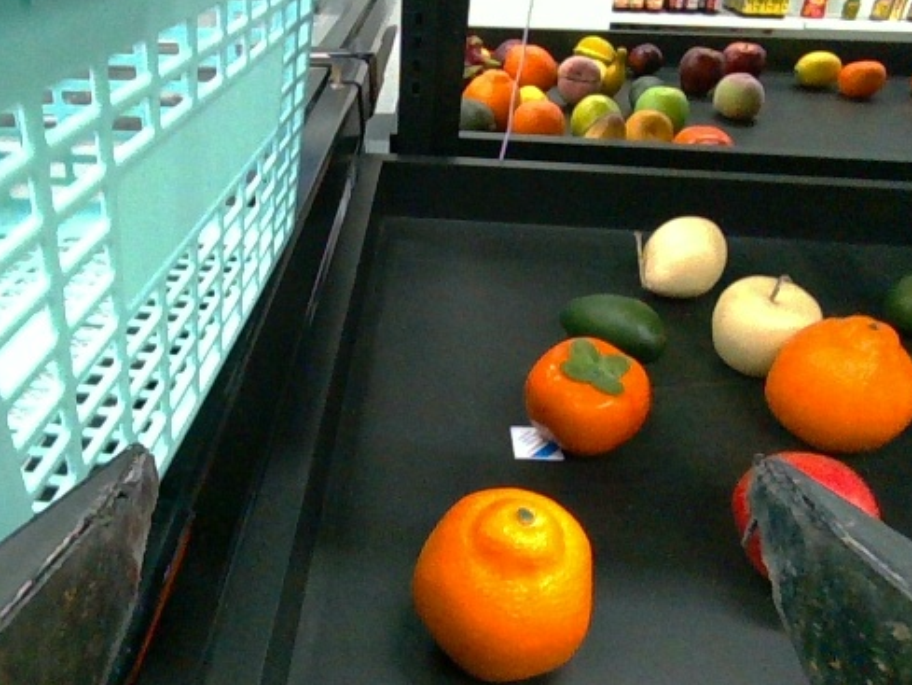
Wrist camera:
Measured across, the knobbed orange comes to 9.3 centimetres.
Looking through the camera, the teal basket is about 16.9 centimetres away.
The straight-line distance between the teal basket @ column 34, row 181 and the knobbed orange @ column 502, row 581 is 29.0 centimetres.
